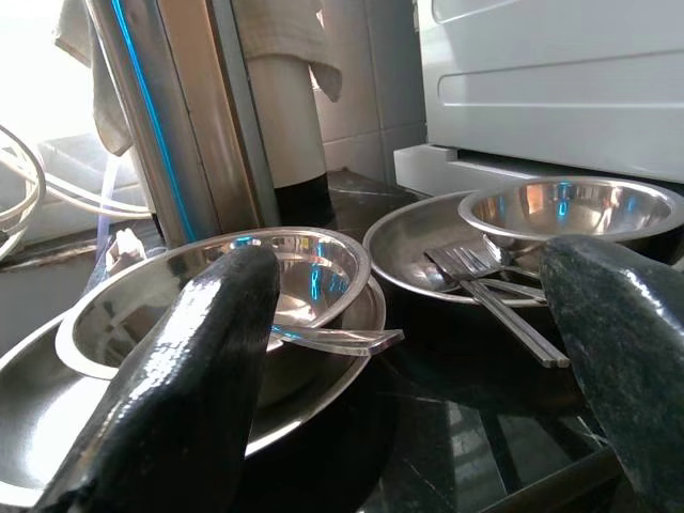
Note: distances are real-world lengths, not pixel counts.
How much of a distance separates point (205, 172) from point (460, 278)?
23.1 centimetres

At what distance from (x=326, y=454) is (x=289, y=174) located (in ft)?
1.189

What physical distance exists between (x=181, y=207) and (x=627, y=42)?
350 mm

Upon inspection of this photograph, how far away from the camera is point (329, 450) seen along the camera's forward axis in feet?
0.538

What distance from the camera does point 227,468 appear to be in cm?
6.8

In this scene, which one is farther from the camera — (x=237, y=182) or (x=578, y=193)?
(x=237, y=182)

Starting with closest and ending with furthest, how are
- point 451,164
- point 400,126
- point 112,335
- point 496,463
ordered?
1. point 496,463
2. point 112,335
3. point 451,164
4. point 400,126

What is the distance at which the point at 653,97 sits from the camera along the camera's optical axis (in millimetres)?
267

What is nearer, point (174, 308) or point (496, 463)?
point (174, 308)

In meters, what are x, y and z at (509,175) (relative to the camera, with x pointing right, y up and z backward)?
(0.155, 0.067, -0.387)

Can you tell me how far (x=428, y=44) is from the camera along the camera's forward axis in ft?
1.528

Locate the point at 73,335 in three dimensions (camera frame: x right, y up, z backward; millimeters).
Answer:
(-120, -39, -191)

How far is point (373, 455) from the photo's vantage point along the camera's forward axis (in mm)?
162

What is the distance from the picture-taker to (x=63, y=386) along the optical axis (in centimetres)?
20.7

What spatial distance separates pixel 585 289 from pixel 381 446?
0.114m

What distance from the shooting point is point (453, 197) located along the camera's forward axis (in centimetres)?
33.3

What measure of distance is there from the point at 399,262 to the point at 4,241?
0.472 m

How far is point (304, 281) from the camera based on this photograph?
9.18 inches

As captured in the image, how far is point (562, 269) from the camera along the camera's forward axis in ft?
0.292

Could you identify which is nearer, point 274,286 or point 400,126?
point 274,286

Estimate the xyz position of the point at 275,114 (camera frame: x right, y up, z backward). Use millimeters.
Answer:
(-68, 143, -451)

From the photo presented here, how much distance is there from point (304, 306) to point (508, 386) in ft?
0.346

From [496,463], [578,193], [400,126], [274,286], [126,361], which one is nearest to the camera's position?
[126,361]
